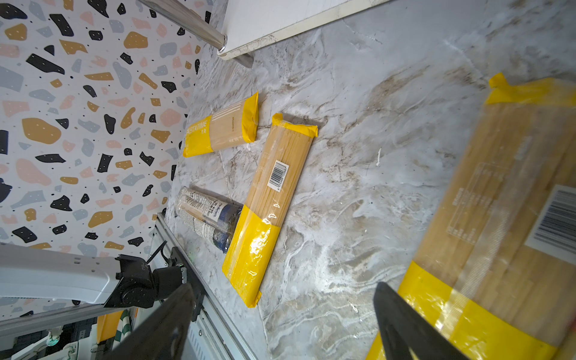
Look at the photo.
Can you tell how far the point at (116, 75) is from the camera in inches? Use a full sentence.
Looking through the camera, the point at (116, 75) is about 22.4in away.
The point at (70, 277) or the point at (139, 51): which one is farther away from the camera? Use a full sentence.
Between the point at (70, 277) and the point at (139, 51), the one lying at greater depth is the point at (139, 51).
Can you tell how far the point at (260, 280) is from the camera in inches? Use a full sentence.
From where the picture was taken, the point at (260, 280) is about 12.2in away.
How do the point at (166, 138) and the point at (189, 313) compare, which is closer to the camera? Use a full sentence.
In the comparison between the point at (166, 138) and the point at (189, 313), the closer to the camera is the point at (189, 313).
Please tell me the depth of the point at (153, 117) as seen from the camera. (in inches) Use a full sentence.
The camera depth at the point at (153, 117) is 25.5in.
